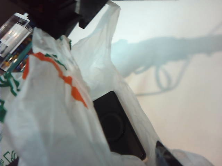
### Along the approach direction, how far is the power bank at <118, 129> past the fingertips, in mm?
148

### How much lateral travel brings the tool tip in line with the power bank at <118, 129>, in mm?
15 right

